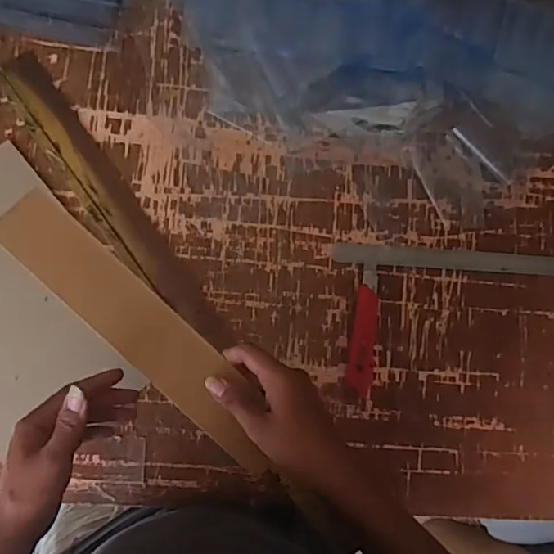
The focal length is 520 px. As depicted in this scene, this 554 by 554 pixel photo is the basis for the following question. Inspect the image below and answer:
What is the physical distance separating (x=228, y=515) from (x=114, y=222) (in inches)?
14.68

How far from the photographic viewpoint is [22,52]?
698 millimetres

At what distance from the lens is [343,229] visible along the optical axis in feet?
2.240

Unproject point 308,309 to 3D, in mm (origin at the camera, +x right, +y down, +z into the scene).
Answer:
(39, 46, 652)

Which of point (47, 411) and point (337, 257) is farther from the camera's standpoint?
point (337, 257)

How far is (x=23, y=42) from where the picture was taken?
0.701m

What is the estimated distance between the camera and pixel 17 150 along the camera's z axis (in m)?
0.663

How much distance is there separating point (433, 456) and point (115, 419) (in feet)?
1.265

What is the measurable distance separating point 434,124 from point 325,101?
15.0 centimetres

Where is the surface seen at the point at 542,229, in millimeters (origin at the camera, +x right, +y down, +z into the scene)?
(357, -58, 714)

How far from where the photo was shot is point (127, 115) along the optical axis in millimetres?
691

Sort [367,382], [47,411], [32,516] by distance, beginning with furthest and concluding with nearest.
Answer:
[367,382], [47,411], [32,516]

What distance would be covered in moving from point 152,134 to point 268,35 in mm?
205

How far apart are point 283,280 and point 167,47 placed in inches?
13.63

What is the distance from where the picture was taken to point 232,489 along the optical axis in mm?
597

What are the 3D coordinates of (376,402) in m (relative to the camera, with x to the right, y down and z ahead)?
(0.124, 0.160, 0.634)

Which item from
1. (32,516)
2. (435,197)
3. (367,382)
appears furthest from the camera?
(435,197)

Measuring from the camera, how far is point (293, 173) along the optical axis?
2.273ft

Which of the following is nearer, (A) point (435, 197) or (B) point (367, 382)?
(B) point (367, 382)

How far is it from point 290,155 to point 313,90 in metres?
0.094

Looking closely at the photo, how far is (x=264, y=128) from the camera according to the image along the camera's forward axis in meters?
0.704

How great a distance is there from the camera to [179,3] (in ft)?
2.408

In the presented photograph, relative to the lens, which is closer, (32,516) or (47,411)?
(32,516)
